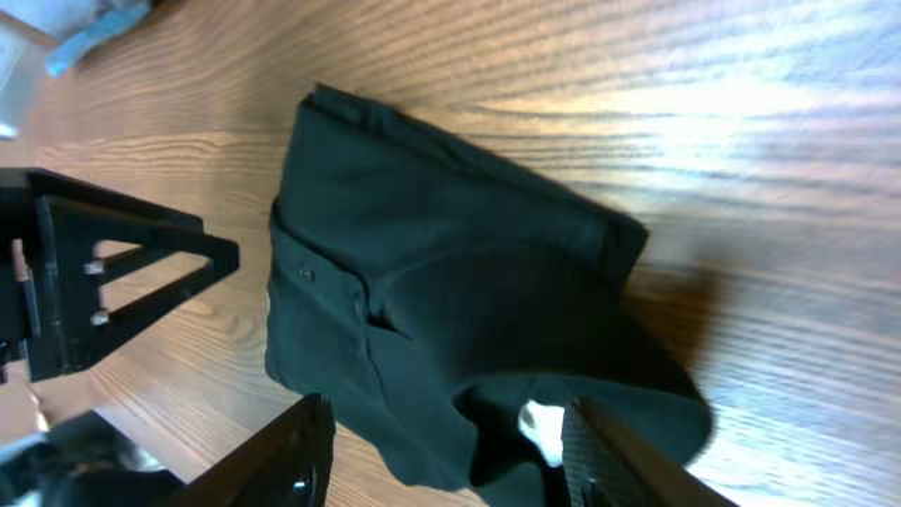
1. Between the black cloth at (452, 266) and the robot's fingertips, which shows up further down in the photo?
In the photo, the robot's fingertips appear further down.
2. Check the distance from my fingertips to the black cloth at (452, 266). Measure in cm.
I estimate 10.7 centimeters.
